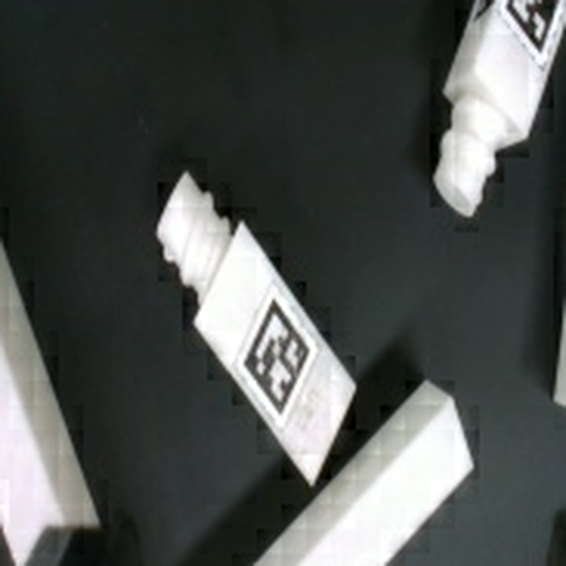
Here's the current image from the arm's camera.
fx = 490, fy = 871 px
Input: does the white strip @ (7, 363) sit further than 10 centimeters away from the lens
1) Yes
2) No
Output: 1
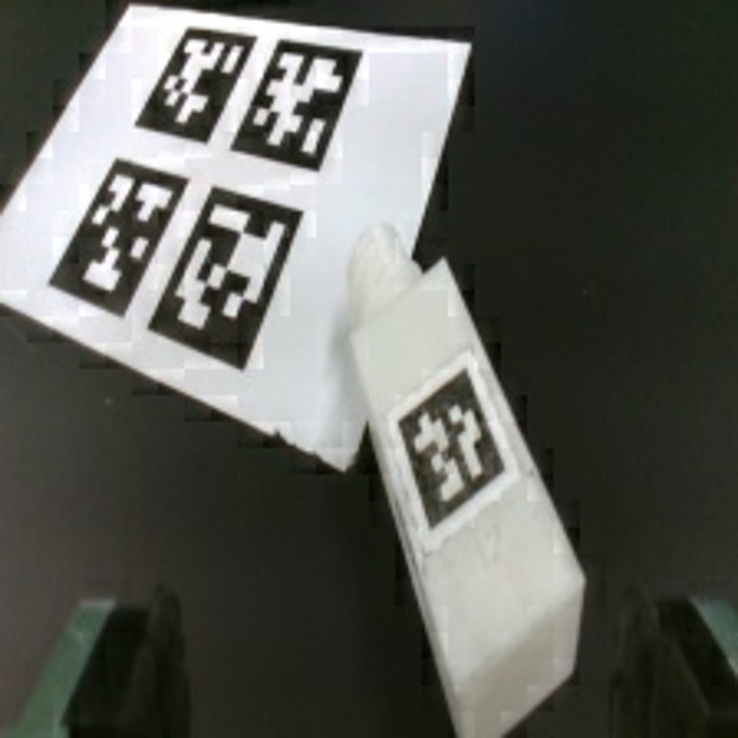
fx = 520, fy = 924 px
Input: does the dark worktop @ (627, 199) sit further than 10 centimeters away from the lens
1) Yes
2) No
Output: 1
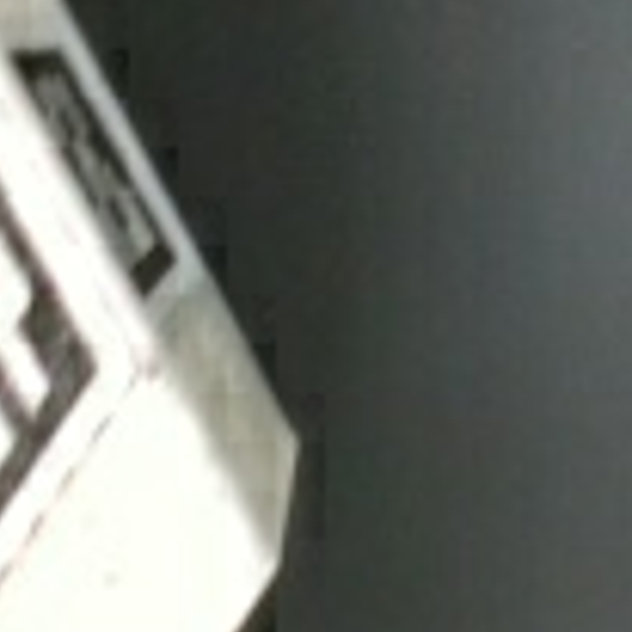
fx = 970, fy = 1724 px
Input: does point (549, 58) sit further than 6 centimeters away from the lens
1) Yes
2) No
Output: 1
